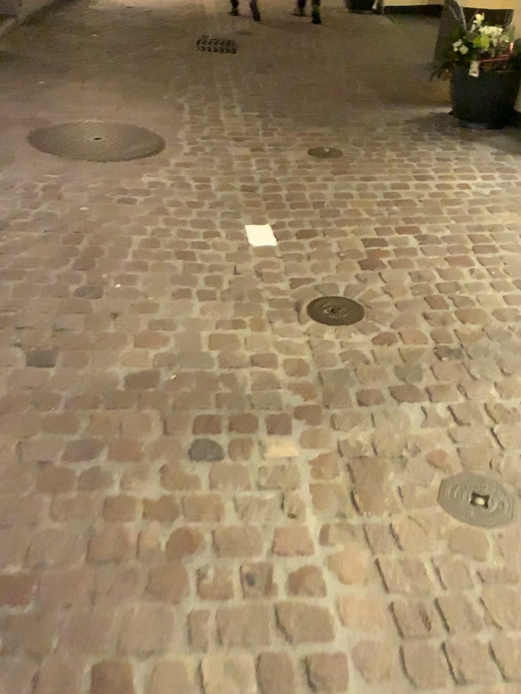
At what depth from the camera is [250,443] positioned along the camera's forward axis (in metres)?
1.89

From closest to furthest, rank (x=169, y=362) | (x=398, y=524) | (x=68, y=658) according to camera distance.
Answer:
(x=68, y=658) → (x=398, y=524) → (x=169, y=362)

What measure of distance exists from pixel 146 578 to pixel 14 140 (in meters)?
3.04

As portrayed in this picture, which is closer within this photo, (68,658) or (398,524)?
(68,658)

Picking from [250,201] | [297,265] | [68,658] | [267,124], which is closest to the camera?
[68,658]

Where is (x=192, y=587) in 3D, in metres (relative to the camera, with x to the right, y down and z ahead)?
(-0.14, 0.50, 1.47)

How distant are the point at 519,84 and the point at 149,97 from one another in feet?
7.89

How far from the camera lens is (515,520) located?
66.1 inches

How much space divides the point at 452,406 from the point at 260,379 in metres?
0.57

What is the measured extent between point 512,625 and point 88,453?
1.07 meters

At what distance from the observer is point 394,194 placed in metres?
3.48

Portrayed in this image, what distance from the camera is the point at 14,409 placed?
1.94 meters

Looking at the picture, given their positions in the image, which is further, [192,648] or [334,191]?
[334,191]

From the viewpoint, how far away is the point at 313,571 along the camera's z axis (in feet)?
5.02

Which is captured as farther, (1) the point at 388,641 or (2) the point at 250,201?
(2) the point at 250,201

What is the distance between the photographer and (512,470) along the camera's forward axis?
5.99ft

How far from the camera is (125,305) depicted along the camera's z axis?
245 centimetres

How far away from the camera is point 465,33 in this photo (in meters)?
4.47

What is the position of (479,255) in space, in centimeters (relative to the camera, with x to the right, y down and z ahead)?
(90, -38, 292)

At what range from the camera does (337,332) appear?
2.39 meters

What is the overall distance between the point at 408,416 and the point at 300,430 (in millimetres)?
317

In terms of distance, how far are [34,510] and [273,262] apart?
1494 millimetres

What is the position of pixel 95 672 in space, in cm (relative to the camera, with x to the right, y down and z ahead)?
(-30, 60, 130)
